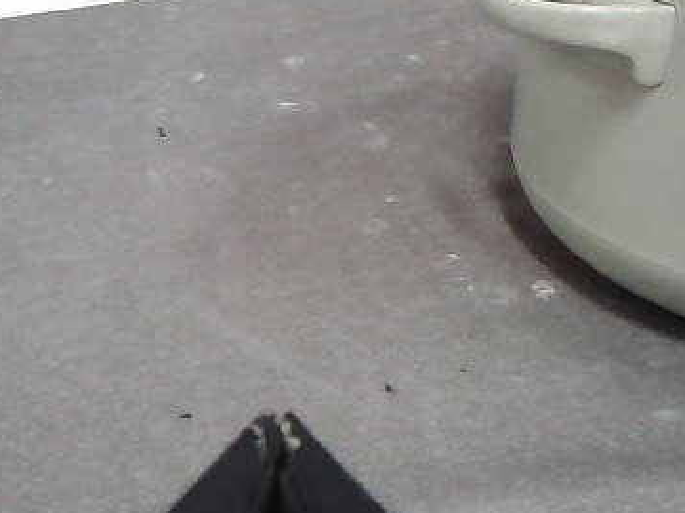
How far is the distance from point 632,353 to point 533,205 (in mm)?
82

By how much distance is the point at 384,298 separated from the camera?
35.7cm

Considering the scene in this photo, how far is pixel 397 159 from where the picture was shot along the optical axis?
0.46 metres

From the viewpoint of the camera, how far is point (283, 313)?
0.35m

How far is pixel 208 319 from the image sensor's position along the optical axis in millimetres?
351

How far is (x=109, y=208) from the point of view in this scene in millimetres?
432

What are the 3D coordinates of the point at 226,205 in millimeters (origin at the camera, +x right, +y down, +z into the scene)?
(-58, -26, 429)

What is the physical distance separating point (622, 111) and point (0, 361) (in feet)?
0.81

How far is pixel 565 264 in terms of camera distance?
369mm

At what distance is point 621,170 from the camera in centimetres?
31.1

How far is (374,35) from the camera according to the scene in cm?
61.7

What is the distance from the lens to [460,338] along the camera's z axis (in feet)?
1.09

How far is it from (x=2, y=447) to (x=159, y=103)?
29.6cm

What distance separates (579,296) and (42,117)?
1.152ft

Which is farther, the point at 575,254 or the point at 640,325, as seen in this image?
the point at 575,254

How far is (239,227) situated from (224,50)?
0.810 feet

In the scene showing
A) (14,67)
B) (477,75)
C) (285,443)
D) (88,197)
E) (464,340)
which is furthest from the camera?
(14,67)

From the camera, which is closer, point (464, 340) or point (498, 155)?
point (464, 340)

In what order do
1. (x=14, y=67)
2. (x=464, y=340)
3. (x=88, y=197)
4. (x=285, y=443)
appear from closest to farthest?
(x=285, y=443) < (x=464, y=340) < (x=88, y=197) < (x=14, y=67)

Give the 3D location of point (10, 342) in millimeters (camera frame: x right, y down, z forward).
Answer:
(-135, 35, 345)

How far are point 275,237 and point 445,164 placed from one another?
0.342 feet

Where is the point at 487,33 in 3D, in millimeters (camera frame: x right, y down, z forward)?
(98, -152, 603)

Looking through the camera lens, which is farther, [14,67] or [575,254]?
[14,67]
